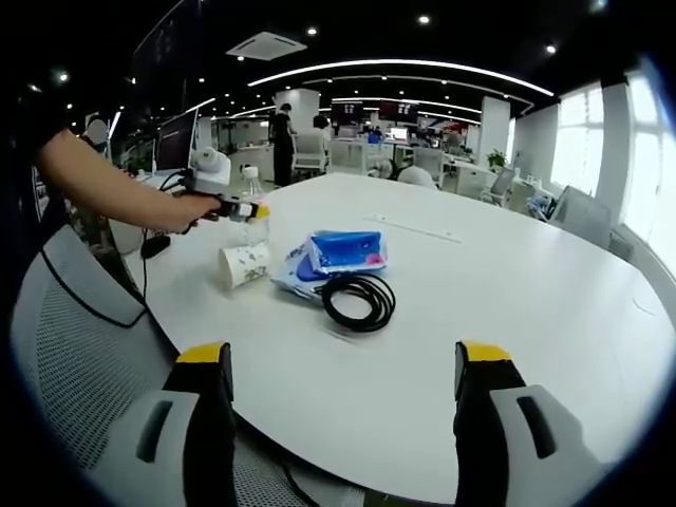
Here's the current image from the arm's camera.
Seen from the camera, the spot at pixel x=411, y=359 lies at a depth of 25 cm.
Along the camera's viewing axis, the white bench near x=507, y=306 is 32 cm out.
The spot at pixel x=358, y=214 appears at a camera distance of 68 cm.
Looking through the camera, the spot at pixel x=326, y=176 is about 119 cm away.
